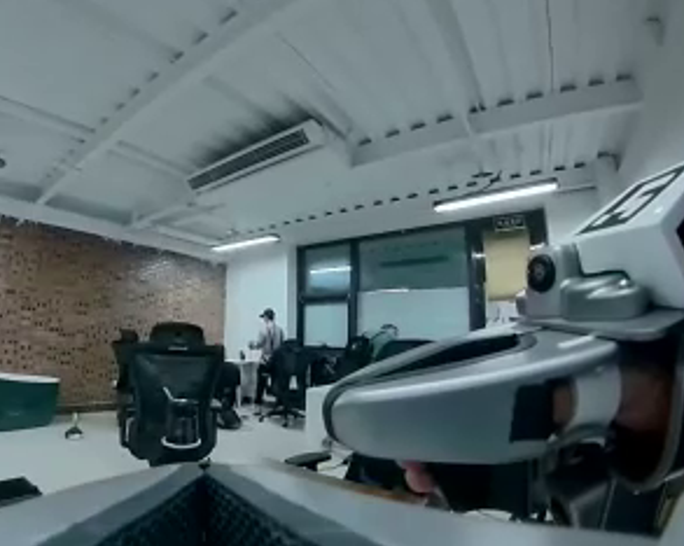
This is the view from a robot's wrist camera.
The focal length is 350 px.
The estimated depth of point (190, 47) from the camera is 193.4cm.
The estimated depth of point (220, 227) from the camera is 549.5cm.
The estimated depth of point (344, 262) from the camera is 571.1cm.
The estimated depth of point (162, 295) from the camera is 490.2cm.
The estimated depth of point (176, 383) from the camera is 160.8cm.
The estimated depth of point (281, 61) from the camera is 224.5cm.
